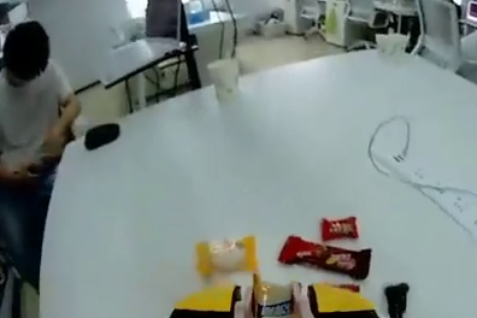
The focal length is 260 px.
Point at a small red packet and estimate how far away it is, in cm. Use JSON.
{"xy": [340, 228], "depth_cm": 28.1}
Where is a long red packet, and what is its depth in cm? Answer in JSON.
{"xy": [325, 257], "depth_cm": 25.1}
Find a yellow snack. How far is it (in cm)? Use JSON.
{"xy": [227, 254], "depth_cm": 25.7}
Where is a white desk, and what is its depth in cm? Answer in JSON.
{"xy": [283, 146], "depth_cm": 42.3}
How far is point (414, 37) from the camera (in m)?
3.247
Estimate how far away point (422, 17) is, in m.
1.372
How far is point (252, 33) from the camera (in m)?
4.475
